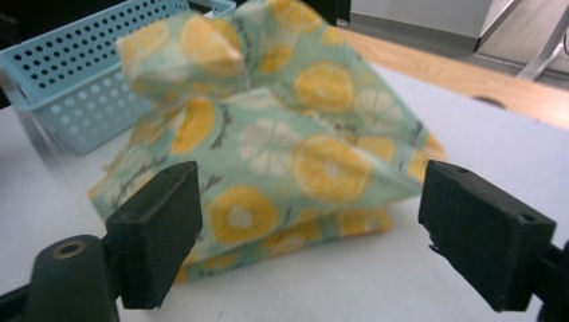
Of the folded cloth @ x=282, y=149 and pixel x=42, y=153, the one sitting further away is pixel x=42, y=153.
Of pixel x=485, y=109 and pixel x=455, y=285, the one sitting further away is pixel x=485, y=109.
Of pixel x=16, y=54 and pixel x=77, y=137, the one sitting further away is pixel x=16, y=54.
The estimated depth of pixel x=401, y=77 from the camera is 376mm.
Measured point to point, the folded cloth @ x=282, y=149 and pixel x=39, y=160 are 357mm apart.
The z-distance from the camera to pixel x=39, y=160 is 370mm.
